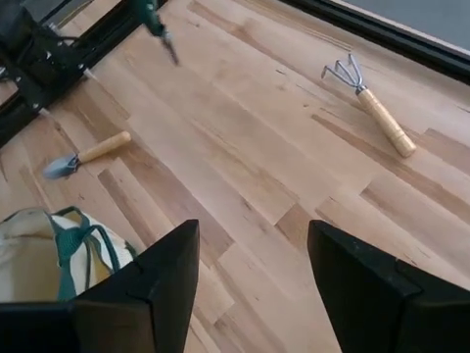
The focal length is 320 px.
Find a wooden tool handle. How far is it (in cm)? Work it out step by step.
Pixel: (400, 140)
Opposite edges: (361, 92), (411, 154)
Apparent span = sqrt((411 - 361)^2 + (154 - 92)^2) = 80 px
True span ≈ 9.2 cm
Distance = focal length * true span / apparent span = 320 * 9.2 / 80 = 36.8 cm
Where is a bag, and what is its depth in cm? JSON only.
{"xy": [45, 255], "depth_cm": 35.0}
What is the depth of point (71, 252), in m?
0.251
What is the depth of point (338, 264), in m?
0.082
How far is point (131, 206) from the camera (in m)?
0.437
